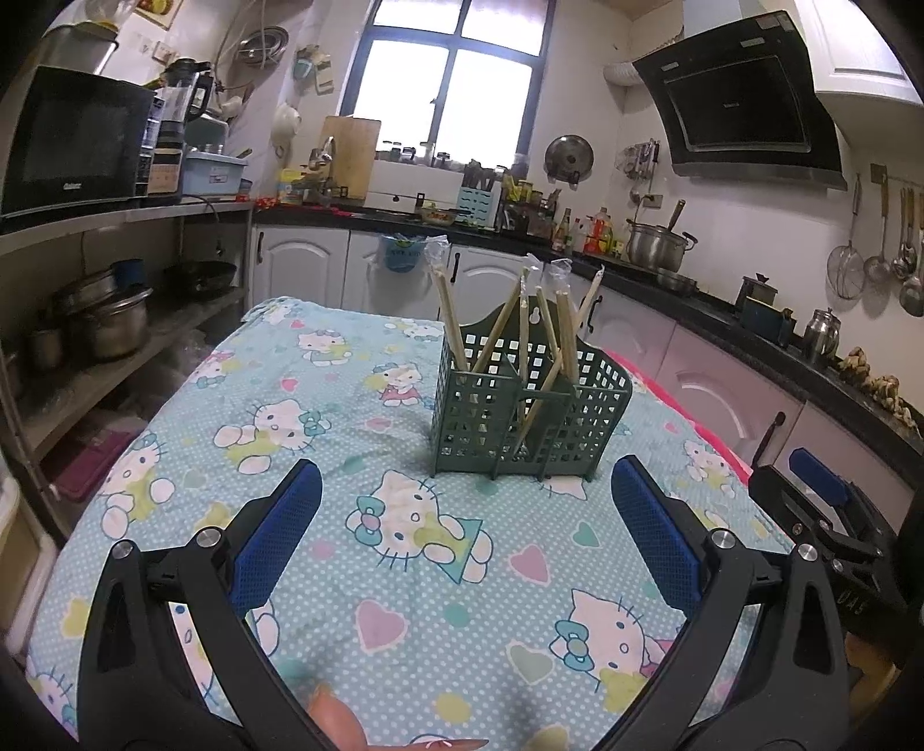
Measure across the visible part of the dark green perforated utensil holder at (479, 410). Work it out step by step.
Physical size ≈ 16.6 cm
Opposite edges: (527, 474), (537, 306)
Apparent size = √((537 - 527)² + (474 - 306)²) = 168 px
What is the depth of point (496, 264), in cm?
143.0
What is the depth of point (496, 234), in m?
1.719
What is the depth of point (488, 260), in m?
1.418
